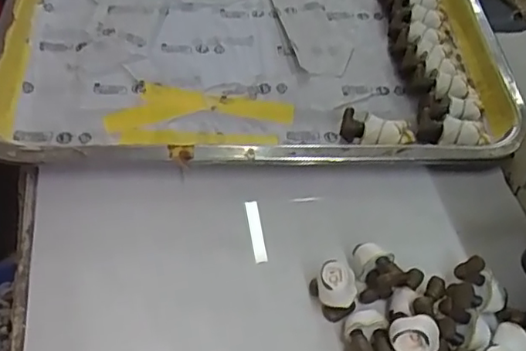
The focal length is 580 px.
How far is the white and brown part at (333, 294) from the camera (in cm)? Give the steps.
Edge pixels: (333, 259), (333, 322)
Physical size: about 3.2 cm
Size in the image = 322 - 259 = 63 px
Depth = focal length * physical size / size in the image = 580 * 3.2 / 63 = 29.5 cm
